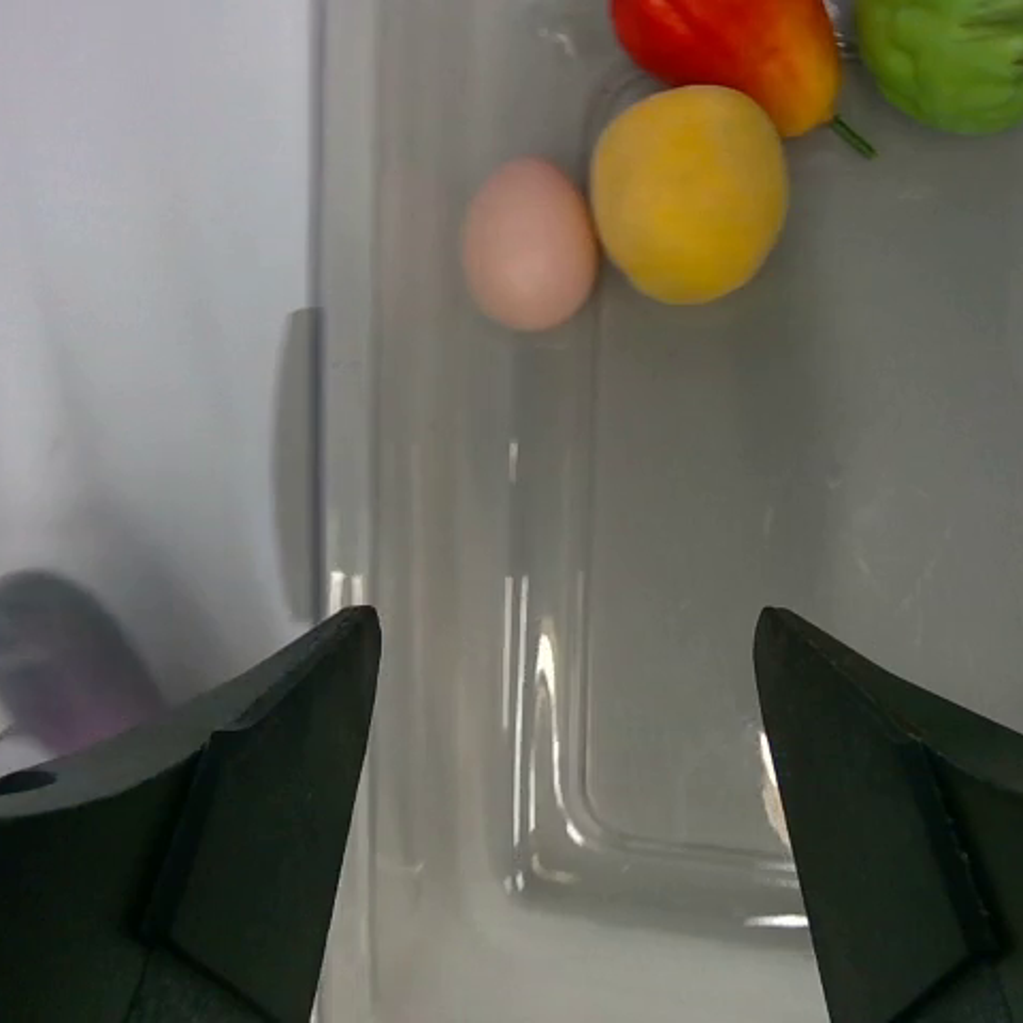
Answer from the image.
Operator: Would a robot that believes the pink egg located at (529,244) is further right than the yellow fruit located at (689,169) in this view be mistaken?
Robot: yes
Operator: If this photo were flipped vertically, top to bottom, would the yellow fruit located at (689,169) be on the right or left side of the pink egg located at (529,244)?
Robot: right
